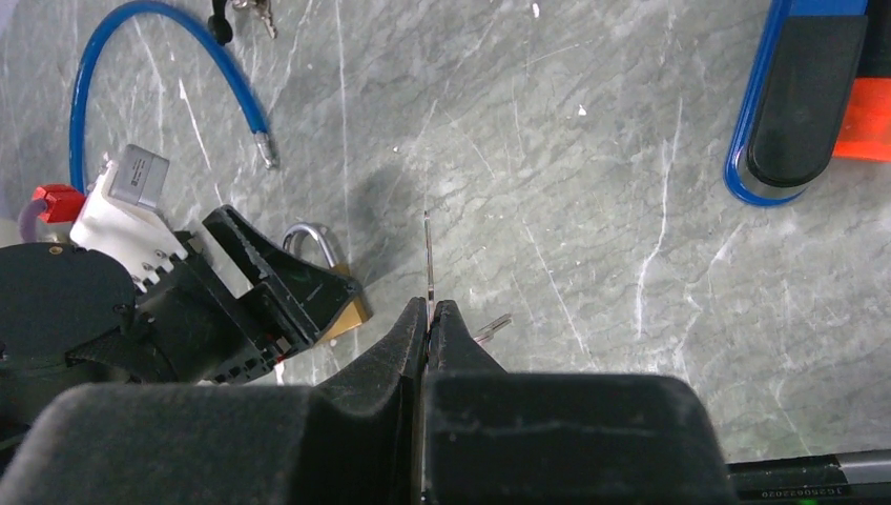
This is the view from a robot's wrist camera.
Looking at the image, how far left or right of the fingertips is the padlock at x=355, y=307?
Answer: The lateral offset of the padlock at x=355, y=307 from the gripper fingertips is 2.8 inches to the left.
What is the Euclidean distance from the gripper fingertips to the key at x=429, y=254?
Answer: Right now, the key at x=429, y=254 is 6.9 inches from the gripper tips.
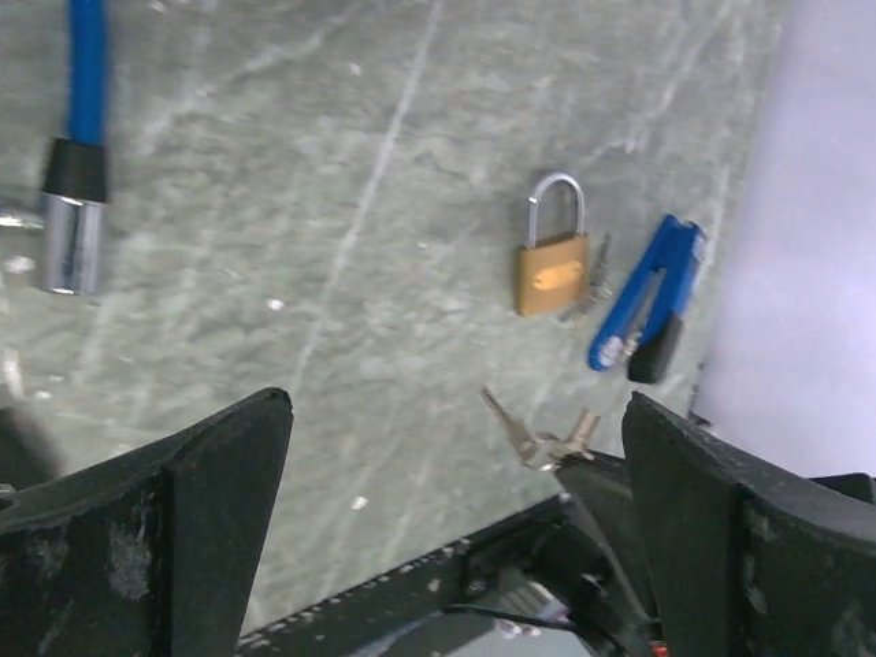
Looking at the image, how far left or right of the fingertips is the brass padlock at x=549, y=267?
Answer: The lateral offset of the brass padlock at x=549, y=267 from the gripper fingertips is 2.2 inches to the right.
